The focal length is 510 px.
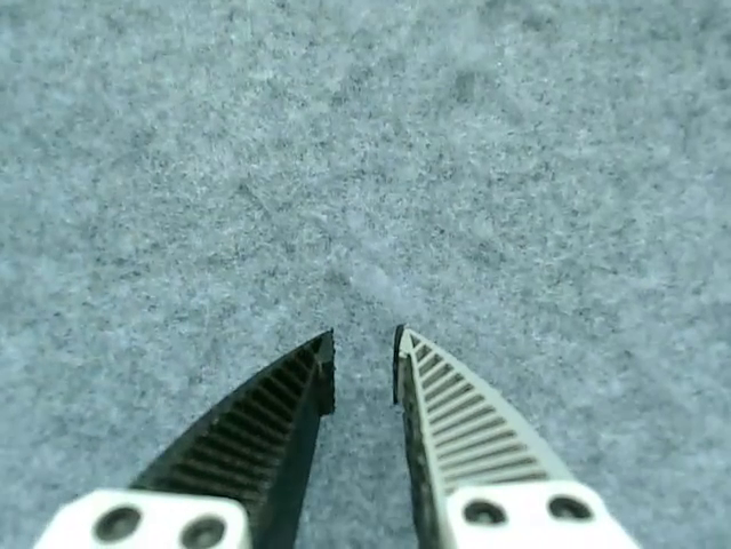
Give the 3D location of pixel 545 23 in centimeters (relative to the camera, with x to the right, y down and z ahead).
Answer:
(4.7, -6.6, 13.7)

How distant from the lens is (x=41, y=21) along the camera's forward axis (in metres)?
0.140

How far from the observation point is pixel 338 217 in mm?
134

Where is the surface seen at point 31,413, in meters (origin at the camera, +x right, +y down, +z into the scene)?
(-0.086, 0.036, 0.133)

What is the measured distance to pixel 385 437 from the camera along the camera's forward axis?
13.1 cm

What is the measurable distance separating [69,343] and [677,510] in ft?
0.524

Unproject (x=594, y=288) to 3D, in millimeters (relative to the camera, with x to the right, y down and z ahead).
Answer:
(58, 4, 132)

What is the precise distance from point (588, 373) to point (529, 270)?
30 mm

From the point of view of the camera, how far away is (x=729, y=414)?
12.9cm

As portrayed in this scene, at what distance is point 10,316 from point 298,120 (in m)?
0.091

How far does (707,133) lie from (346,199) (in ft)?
0.312

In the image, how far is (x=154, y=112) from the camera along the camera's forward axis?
137mm

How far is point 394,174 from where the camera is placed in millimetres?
135

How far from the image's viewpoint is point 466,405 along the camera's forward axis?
0.099 metres

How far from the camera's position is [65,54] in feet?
0.457

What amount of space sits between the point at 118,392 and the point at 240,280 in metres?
0.042

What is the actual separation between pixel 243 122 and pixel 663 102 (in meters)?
0.110

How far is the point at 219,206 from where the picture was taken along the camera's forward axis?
13.5cm
